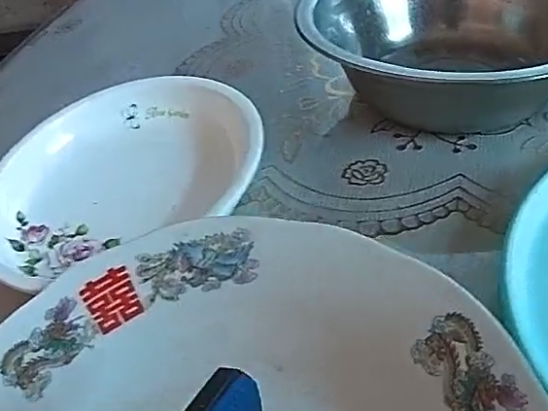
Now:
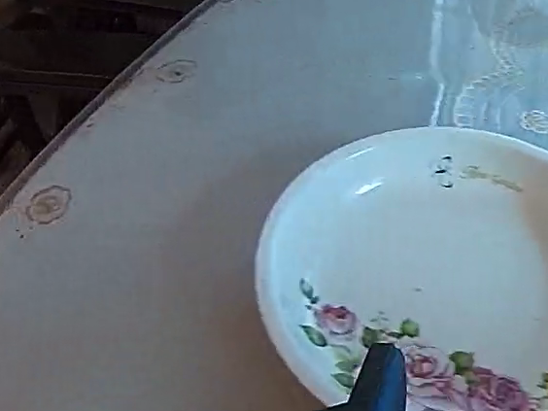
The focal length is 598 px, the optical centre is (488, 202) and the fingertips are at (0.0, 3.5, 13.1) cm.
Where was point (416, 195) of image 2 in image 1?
[108, 138]
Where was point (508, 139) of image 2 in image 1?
[185, 79]
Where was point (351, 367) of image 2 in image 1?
[35, 262]
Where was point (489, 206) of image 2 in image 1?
[162, 133]
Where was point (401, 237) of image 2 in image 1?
[93, 170]
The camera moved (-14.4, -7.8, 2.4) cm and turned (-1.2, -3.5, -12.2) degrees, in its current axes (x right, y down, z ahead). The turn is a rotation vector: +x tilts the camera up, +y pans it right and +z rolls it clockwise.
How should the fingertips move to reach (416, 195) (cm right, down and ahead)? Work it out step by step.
Match in image 1: (108, 138)
Lens distortion: too large to triangulate
Estimated depth ≈ 26.3 cm
Right of the camera = (x - centre x) * depth / focal length = (416 - 488) * 26.3 / 598 = -3.2 cm
Down from the camera = (y - centre y) * depth / focal length = (195 - 202) * 26.3 / 598 = -0.3 cm
Offset = (right, down, depth) - fingertips = (-3.2, -0.3, 26.3) - (0.0, 3.5, 13.1) = (-3.2, -3.8, 13.2) cm
Between the fingers? no
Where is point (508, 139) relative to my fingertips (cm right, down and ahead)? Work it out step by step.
Match in image 1: (185, 79)
Lens distortion: too large to triangulate
Estimated depth ≈ 27.3 cm
Right of the camera = (x - centre x) * depth / focal length = (508 - 488) * 27.3 / 598 = 0.9 cm
Down from the camera = (y - centre y) * depth / focal length = (139 - 202) * 27.3 / 598 = -2.9 cm
Offset = (right, down, depth) - fingertips = (0.9, -2.9, 27.3) - (0.0, 3.5, 13.1) = (0.9, -6.4, 14.2) cm
Between the fingers? no
